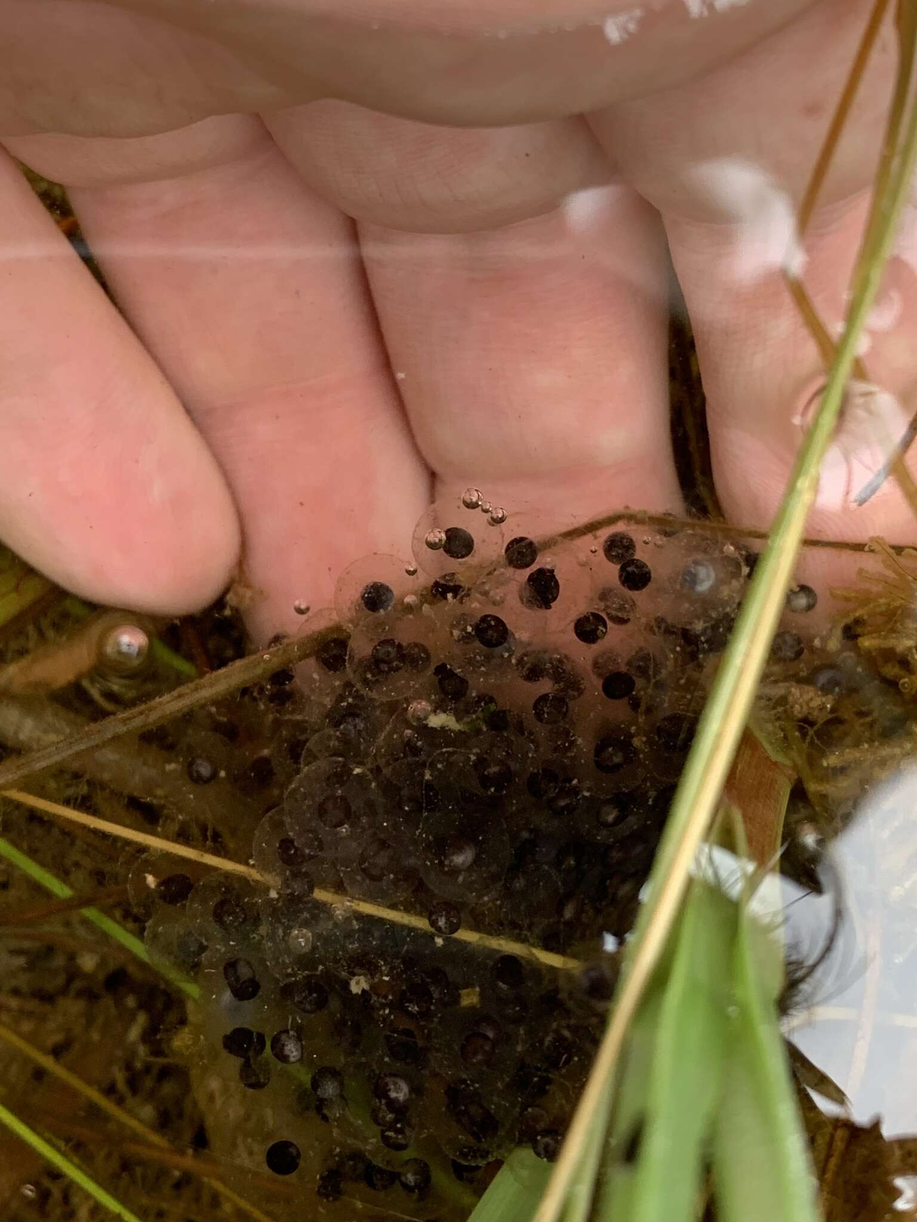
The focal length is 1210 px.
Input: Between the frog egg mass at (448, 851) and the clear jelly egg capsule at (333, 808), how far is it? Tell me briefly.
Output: Approximately 9 millimeters.
